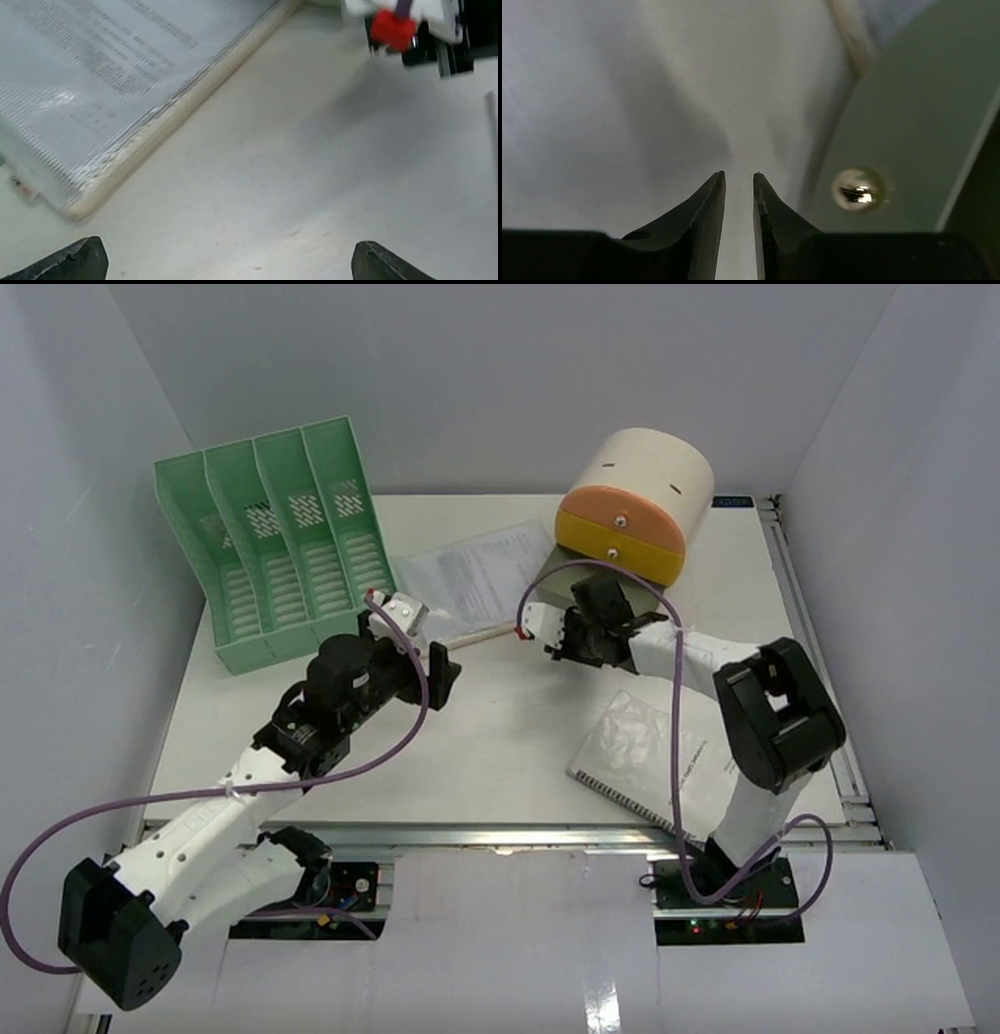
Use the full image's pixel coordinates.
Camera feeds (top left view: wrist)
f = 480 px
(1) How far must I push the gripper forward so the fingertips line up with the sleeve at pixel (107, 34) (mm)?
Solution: About 275 mm.
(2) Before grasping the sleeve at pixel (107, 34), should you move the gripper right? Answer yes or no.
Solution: No.
